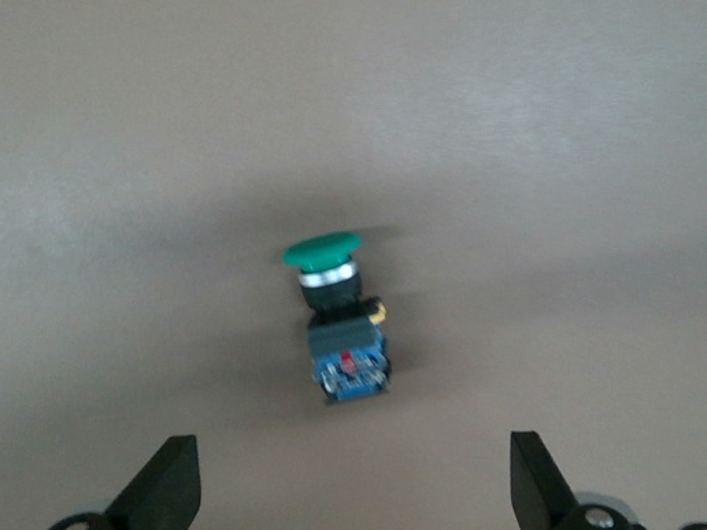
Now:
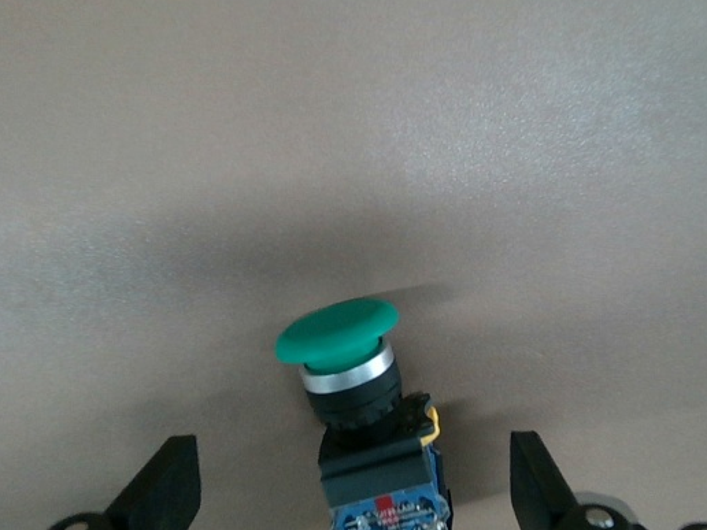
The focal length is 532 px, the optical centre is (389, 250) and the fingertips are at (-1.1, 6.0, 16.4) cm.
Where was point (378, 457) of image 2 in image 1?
[343, 328]
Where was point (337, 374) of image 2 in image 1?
[321, 274]
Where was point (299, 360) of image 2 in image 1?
[298, 264]
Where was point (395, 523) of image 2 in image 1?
[353, 371]
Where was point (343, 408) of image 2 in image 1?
[323, 297]
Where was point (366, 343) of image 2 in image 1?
[340, 256]
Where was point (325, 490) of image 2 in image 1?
[310, 347]
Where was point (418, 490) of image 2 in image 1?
[368, 350]
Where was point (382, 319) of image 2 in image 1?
[350, 243]
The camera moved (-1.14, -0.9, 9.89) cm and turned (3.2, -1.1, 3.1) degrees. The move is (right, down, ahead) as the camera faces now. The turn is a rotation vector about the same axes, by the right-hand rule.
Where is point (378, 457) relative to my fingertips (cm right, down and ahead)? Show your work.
Same point in image 1: (343, 328)
Lens distortion: small
Without the rotation = (343, 328) rotated by (-3.2, 1.1, -3.1) degrees = (358, 361)
Shift in y = 361 - 457 = -96 px
Pixels from centre = 361 - 250 = 111 px
Depth = (focal length * move down - pixels from centre * move ahead) / shift = (532 * (-0.9) - 111 * 9.89) / (-96) = (-478.8 - 1097.79) / (-96) = -1576.59 / (-96) = 16.4 cm
Right of the camera = (x - centre x) * depth / focal length = (378 - 389) * 16.4 / 532 = -0.3 cm
Down from the camera = (y - centre y) * depth / focal length = (457 - 250) * 16.4 / 532 = 6.4 cm
From the fingertips = (right, down, depth) - fingertips = (-0.3, 6.4, 16.4) - (-1.1, 6.0, 16.4) = (0.8, 0.4, 0.0) cm
Would the fingertips close on that exact spot? yes
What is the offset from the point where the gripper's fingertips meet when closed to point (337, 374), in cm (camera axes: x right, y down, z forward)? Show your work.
Same point in image 1: (321, 274)
Lens distortion: small
Without the rotation = (321, 274) rotated by (-3.2, 1.1, -3.1) degrees = (333, 307)
Shift in y = 307 - 374 = -67 px
Pixels from centre = 307 - 250 = 57 px
Depth = (focal length * move down - pixels from centre * move ahead) / shift = (532 * (-0.9) - 57 * 9.89) / (-67) = (-478.8 - 563.73) / (-67) = -1042.53 / (-67) = 15.6 cm
Right of the camera = (x - centre x) * depth / focal length = (337 - 389) * 15.6 / 532 = -1.5 cm
Down from the camera = (y - centre y) * depth / focal length = (374 - 250) * 15.6 / 532 = 3.6 cm
From the fingertips = (right, down, depth) - fingertips = (-1.5, 3.6, 15.6) - (-1.1, 6.0, 16.4) = (-0.4, -2.4, -0.8) cm
Would the fingertips close on that exact spot? no
